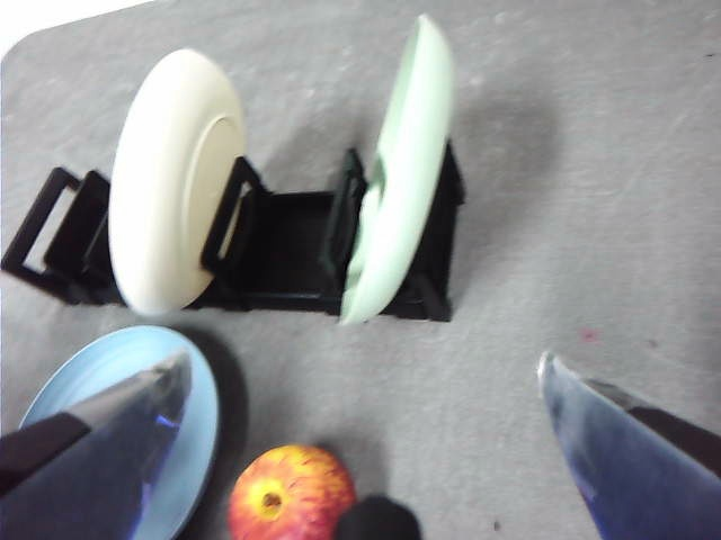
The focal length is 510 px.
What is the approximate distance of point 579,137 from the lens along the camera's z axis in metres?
0.410

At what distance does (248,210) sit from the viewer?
456 millimetres

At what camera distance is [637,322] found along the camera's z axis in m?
0.328

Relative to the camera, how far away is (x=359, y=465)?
0.344m

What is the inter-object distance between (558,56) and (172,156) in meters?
0.348

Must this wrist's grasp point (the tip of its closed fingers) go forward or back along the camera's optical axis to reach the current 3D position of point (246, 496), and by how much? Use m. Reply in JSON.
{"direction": "forward", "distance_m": 0.162}

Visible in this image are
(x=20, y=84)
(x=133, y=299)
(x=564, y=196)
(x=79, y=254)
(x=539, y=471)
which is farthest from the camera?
(x=20, y=84)

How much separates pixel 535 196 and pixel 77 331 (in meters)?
0.442

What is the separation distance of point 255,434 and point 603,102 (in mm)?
382

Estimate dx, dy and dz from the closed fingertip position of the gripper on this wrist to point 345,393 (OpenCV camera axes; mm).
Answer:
(-18, 66, 239)

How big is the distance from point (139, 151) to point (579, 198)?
11.97 inches

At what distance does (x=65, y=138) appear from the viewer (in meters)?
0.674

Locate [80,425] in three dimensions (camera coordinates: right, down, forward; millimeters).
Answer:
(-50, 27, 89)

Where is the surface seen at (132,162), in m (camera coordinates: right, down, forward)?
(-0.134, -0.060, 0.288)

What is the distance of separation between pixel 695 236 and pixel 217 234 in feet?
1.115

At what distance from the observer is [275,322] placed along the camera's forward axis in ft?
1.391

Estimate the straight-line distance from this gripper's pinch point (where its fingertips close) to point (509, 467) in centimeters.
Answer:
22.1

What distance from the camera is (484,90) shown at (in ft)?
1.541

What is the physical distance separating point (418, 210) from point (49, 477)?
0.200 meters

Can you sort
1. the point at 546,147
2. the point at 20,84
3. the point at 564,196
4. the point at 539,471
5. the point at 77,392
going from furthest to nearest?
the point at 20,84
the point at 77,392
the point at 546,147
the point at 564,196
the point at 539,471

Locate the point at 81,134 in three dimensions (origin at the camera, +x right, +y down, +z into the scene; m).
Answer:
(-0.375, -0.175, 0.666)

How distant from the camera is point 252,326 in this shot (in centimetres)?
43.0

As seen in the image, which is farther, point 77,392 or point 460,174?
point 77,392

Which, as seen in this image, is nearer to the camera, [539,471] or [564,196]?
[539,471]

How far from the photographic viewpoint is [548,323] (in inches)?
13.66

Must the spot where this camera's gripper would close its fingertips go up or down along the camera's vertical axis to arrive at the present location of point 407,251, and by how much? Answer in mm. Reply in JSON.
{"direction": "up", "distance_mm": 35}

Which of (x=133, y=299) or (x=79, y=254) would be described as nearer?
(x=133, y=299)
